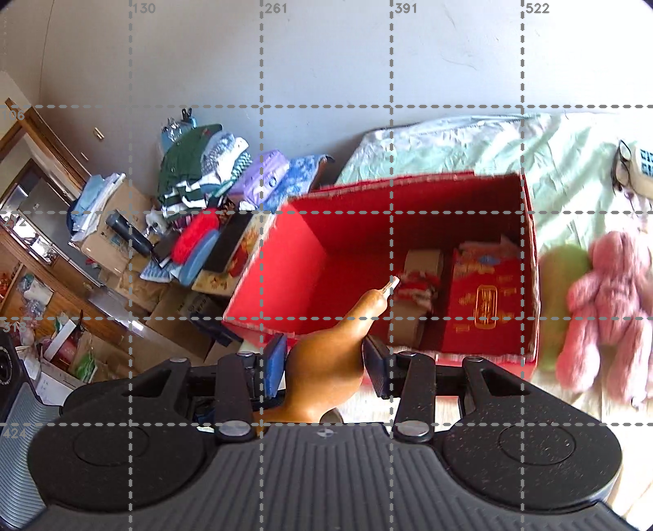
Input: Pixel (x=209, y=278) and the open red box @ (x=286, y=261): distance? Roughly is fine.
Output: 30 centimeters
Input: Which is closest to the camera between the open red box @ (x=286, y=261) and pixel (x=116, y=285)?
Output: the open red box @ (x=286, y=261)
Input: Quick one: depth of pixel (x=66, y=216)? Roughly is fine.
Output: 99 centimeters
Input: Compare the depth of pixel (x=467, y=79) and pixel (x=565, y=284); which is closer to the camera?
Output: pixel (x=565, y=284)
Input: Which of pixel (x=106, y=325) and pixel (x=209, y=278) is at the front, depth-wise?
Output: pixel (x=209, y=278)
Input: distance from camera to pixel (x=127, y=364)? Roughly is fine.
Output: 179 centimeters
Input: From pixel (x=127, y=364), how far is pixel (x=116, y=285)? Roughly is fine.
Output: 110 centimeters
